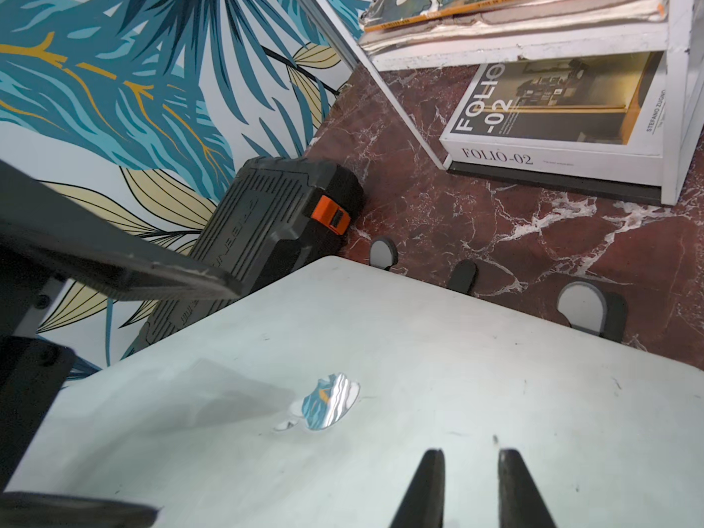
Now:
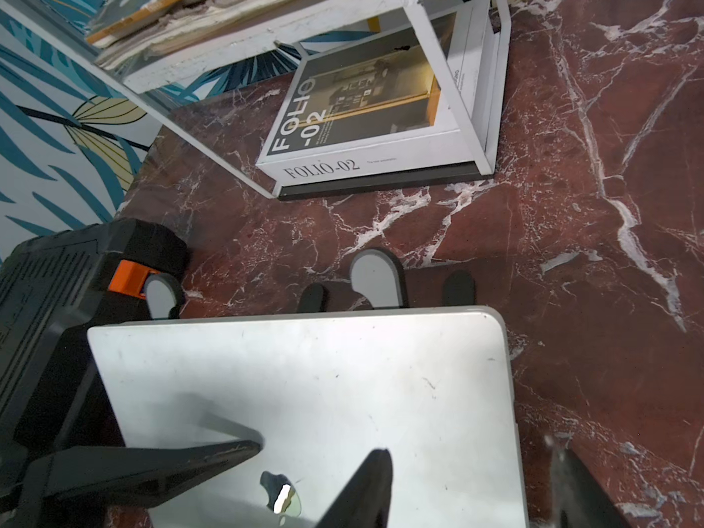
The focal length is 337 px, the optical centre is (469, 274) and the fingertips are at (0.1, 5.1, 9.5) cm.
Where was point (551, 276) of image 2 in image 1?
out of view
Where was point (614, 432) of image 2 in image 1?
out of view
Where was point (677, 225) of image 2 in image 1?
out of view
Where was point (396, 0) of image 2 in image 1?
[661, 44]
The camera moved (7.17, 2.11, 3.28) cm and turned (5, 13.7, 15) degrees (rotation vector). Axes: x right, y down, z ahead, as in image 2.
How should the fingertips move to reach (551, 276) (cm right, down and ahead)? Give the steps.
Same point in image 1: out of view, so can't triangulate
Depth by eye ≈ 28.3 cm
Right of the camera = (x - centre x) · depth / focal length = (551 - 469) · 28.3 / 337 = 6.9 cm
Down from the camera = (y - centre y) · depth / focal length = (276 - 274) · 28.3 / 337 = 0.2 cm
From the fingertips = (right, down, depth) - fingertips = (6.9, 0.2, 28.3) - (0.1, 5.1, 9.5) = (6.8, -4.9, 18.8) cm
Is that point where the fingertips would close? no
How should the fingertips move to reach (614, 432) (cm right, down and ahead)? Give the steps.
Same point in image 1: out of view, so can't triangulate
Depth by eye ≈ 22.9 cm
Right of the camera ≈ 9.9 cm
Down from the camera ≈ 10.1 cm
From the fingertips = (right, down, depth) - fingertips = (9.9, 10.1, 22.9) - (0.1, 5.1, 9.5) = (9.8, 5.0, 13.4) cm
Is that point where the fingertips would close? no
